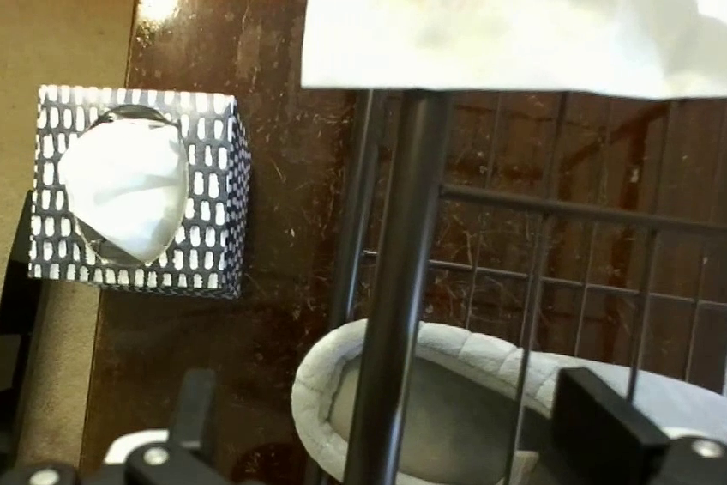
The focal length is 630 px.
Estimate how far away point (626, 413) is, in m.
0.131
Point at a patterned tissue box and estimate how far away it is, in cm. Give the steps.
Position in the image: (195, 269)
Edges: (133, 290), (147, 90)
Span in pixels = √((147 − 133)² + (290 − 90)²) = 200 px
True span ≈ 11.3 cm
Distance from the camera = focal length × true span / span in pixels = 630 × 11.3 / 200 = 35.6 cm
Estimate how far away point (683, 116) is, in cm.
47.8
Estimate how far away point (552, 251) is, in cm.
48.3
